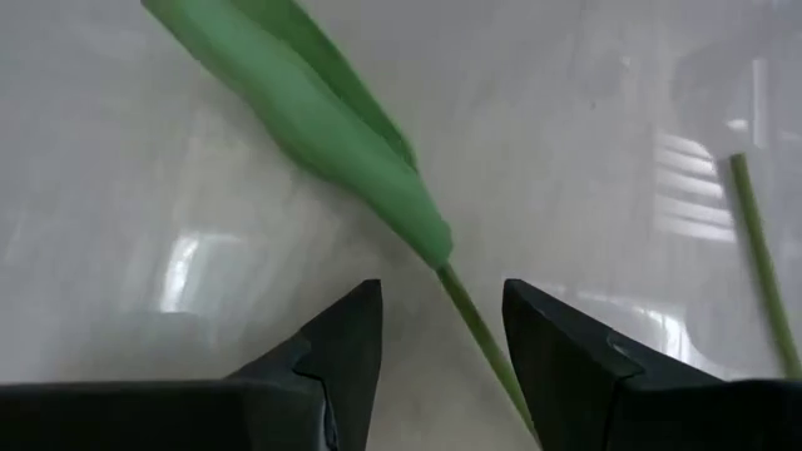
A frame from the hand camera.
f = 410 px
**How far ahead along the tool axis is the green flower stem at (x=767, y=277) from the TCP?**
0.047 m

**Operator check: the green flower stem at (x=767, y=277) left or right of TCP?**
Right

